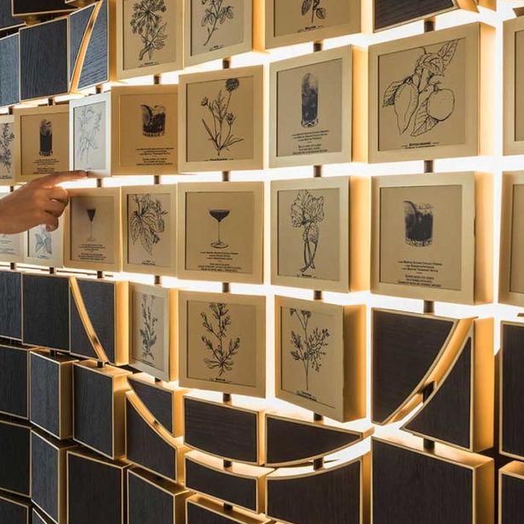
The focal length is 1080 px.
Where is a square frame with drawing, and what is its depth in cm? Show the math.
Pixel: (434, 237)
Endpoints: (421, 175), (446, 302)
Size in the image = sqrt((446 - 421)^2 + (302 - 175)^2) = 129 px
True size: about 16.8 cm
Distance from the camera = focal length * true size / size in the image = 1080 * 16.8 / 129 = 140.7 cm
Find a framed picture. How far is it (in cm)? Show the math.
Pixel: (430, 95)
Endpoints: (376, 161), (487, 27)
Size in the image = sqrt((487 - 376)^2 + (161 - 27)^2) = 174 px
True size: about 22.5 cm
Distance from the camera = focal length * true size / size in the image = 1080 * 22.5 / 174 = 139.7 cm
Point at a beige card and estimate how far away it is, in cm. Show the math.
Pixel: (223, 342)
Endpoints: (207, 294), (237, 393)
Size in the image = sqrt((237 - 207)^2 + (393 - 294)^2) = 103 px
True size: about 15.9 cm
Distance from the camera = focal length * true size / size in the image = 1080 * 15.9 / 103 = 166.7 cm
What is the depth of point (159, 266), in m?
1.765
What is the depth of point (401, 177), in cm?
144.4
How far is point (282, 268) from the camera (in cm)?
158.0
